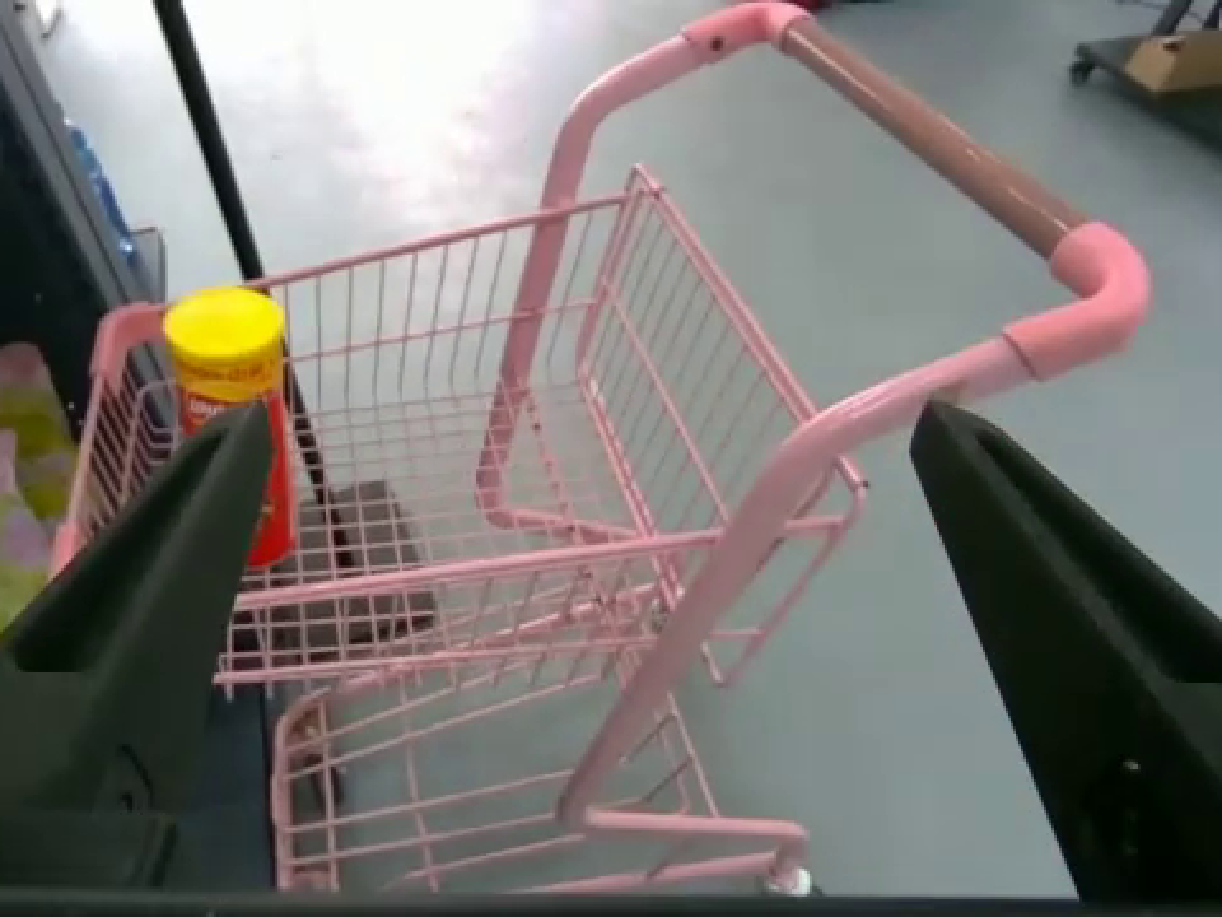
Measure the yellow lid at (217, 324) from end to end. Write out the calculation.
Real span: about 6.9 cm
Opposite edges: (164, 324), (283, 324)
Span in pixels = 283 - 164 = 119 px
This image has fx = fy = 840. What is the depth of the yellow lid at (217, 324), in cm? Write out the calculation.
Distance from the camera = focal length * real span / span in pixels = 840 * 6.9 / 119 = 48.7 cm
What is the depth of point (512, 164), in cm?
228.7
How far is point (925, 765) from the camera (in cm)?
110.9
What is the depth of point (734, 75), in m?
2.634
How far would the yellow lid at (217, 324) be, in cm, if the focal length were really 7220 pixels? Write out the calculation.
Distance from the camera = focal length * real span / span in pixels = 7220 * 6.9 / 119 = 418.6 cm
